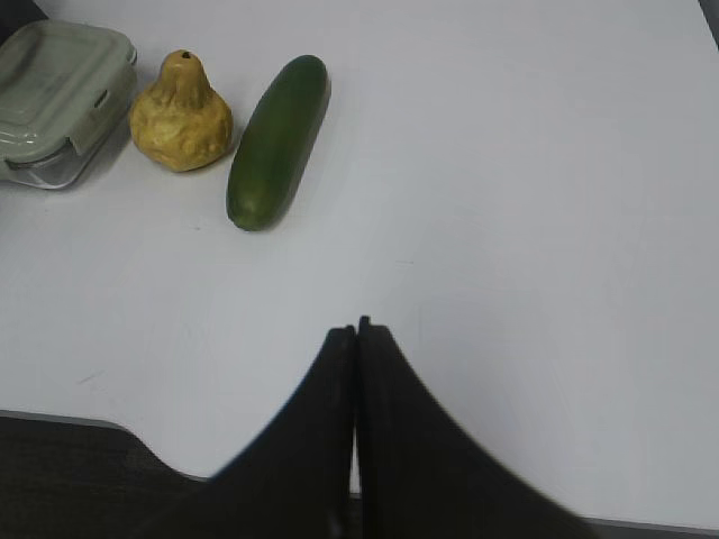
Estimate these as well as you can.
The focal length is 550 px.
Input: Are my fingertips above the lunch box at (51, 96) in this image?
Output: Nope.
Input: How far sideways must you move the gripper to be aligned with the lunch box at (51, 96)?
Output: For the lunch box at (51, 96): 8.4 inches left.
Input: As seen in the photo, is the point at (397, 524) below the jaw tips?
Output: Yep.
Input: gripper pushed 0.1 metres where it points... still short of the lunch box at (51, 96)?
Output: yep
